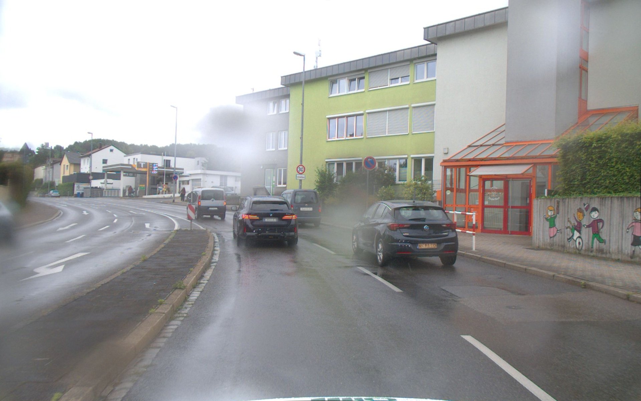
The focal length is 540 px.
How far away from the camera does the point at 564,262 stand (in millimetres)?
11769

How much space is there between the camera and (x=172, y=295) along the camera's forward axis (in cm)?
763

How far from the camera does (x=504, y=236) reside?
19.6 m

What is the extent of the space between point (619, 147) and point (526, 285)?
6.62m

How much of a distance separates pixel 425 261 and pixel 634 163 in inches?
255

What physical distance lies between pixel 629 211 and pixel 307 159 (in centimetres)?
3180

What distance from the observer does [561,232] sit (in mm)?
15131

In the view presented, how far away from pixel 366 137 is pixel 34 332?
3425cm

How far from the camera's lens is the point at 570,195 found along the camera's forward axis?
1481 centimetres

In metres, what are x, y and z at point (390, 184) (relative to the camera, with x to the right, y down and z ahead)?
(3.63, -0.66, 30.14)

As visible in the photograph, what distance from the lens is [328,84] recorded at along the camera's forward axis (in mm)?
41817

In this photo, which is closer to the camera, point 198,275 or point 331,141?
point 198,275

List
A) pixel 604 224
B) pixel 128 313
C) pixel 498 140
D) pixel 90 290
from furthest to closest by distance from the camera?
1. pixel 498 140
2. pixel 604 224
3. pixel 90 290
4. pixel 128 313

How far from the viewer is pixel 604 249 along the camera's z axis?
13.4m

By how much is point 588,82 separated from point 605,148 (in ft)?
42.1

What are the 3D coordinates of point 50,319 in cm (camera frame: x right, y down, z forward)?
(-306, 130, 599)

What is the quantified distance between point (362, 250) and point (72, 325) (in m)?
9.43

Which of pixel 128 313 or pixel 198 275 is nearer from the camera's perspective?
pixel 128 313

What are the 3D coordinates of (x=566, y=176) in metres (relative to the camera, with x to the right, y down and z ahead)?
(7.18, -0.60, 16.07)

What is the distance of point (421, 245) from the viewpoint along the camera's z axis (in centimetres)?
1141

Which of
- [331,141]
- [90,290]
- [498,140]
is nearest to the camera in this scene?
[90,290]

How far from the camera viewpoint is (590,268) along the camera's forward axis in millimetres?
10924

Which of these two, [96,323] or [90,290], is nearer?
[96,323]
